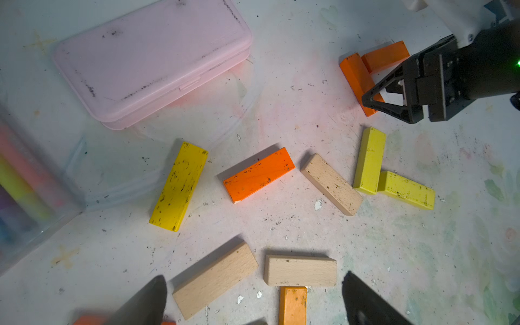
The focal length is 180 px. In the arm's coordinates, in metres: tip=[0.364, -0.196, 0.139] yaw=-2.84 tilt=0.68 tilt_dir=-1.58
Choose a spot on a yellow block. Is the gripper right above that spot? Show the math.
Yellow block: pixel (170, 209)
Going straight down, the gripper lands at: (229, 238)
Gap right in the picture ~ -0.063 m
Gap up in the picture ~ 0.032 m
Picture right, in the arm's axes = (cos(yaw), sin(yaw)) = (cos(-2.84), sin(-2.84)) = (-0.955, -0.297)
Picture up, in the arm's axes = (-sin(yaw), cos(yaw)) = (0.297, -0.955)
Move = gap right * picture right + gap up * picture up = -0.063 * (-0.955, -0.297) + 0.032 * (0.297, -0.955) = (0.070, -0.012) m
Goal = tip + move = (0.364, -0.196) + (0.070, -0.012) = (0.434, -0.208) m
Distance to move = sqrt(0.070**2 + (-0.012)**2) = 0.071 m
Lined up (within 0.02 m)? 0.071 >= 0.02, so no
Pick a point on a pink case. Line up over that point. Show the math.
Pink case: pixel (129, 65)
Going straight down, the gripper lands at: (229, 238)
Gap right in the picture ~ -0.108 m
Gap up in the picture ~ 0.167 m
Picture right, in the arm's axes = (cos(yaw), sin(yaw)) = (cos(-2.84), sin(-2.84)) = (-0.955, -0.297)
Picture up, in the arm's axes = (-sin(yaw), cos(yaw)) = (0.297, -0.955)
Move = gap right * picture right + gap up * picture up = -0.108 * (-0.955, -0.297) + 0.167 * (0.297, -0.955) = (0.153, -0.127) m
Goal = tip + move = (0.364, -0.196) + (0.153, -0.127) = (0.517, -0.323) m
Distance to move = sqrt(0.153**2 + (-0.127)**2) = 0.199 m
Lined up before moving (within 0.02 m)? 0.199 >= 0.02, so no
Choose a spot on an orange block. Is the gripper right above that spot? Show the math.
Orange block: pixel (242, 184)
Going straight down, the gripper lands at: (229, 238)
Gap right in the picture ~ 0.013 m
Gap up in the picture ~ 0.058 m
Picture right, in the arm's axes = (cos(yaw), sin(yaw)) = (cos(-2.84), sin(-2.84)) = (-0.955, -0.297)
Picture up, in the arm's axes = (-sin(yaw), cos(yaw)) = (0.297, -0.955)
Move = gap right * picture right + gap up * picture up = 0.013 * (-0.955, -0.297) + 0.058 * (0.297, -0.955) = (0.005, -0.059) m
Goal = tip + move = (0.364, -0.196) + (0.005, -0.059) = (0.369, -0.255) m
Distance to move = sqrt(0.005**2 + (-0.059)**2) = 0.059 m
Lined up (within 0.02 m)? 0.059 >= 0.02, so no
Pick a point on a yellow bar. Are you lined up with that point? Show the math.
Yellow bar: pixel (374, 138)
Going straight down, the gripper lands at: (229, 238)
Gap right in the picture ~ 0.206 m
Gap up in the picture ~ 0.126 m
Picture right, in the arm's axes = (cos(yaw), sin(yaw)) = (cos(-2.84), sin(-2.84)) = (-0.955, -0.297)
Picture up, in the arm's axes = (-sin(yaw), cos(yaw)) = (0.297, -0.955)
Move = gap right * picture right + gap up * picture up = 0.206 * (-0.955, -0.297) + 0.126 * (0.297, -0.955) = (-0.159, -0.182) m
Goal = tip + move = (0.364, -0.196) + (-0.159, -0.182) = (0.205, -0.378) m
Distance to move = sqrt((-0.159)**2 + (-0.182)**2) = 0.242 m
Lined up (within 0.02 m)? 0.242 >= 0.02, so no
